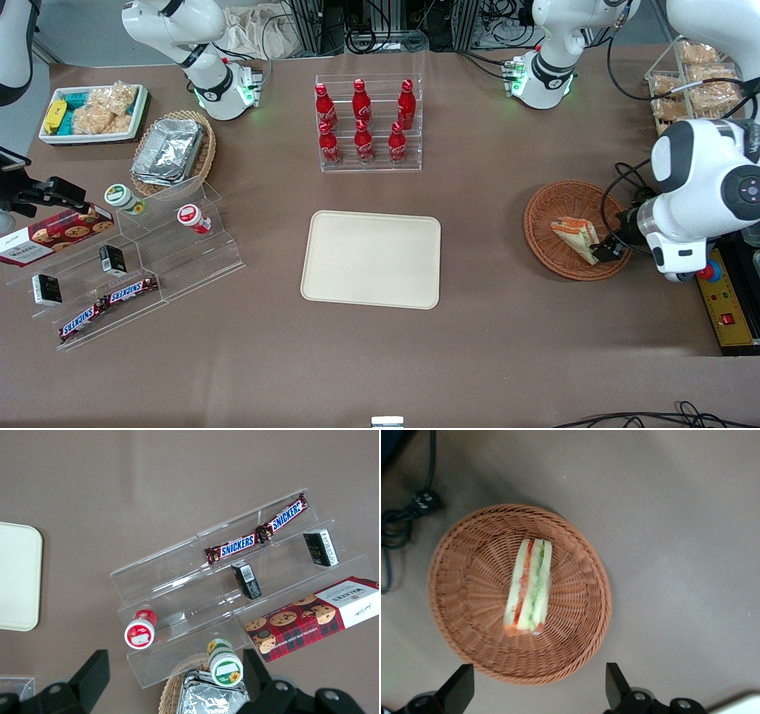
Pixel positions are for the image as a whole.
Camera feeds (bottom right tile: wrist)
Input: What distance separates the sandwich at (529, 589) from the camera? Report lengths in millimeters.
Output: 302 mm
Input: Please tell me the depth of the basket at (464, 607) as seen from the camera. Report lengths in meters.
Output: 0.404 m
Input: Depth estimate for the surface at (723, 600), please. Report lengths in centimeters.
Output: 37.3 cm
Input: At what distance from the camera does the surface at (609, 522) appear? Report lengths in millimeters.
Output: 365 mm
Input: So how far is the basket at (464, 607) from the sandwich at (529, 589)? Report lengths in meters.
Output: 0.173 m
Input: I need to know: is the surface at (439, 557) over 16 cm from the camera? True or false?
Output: true
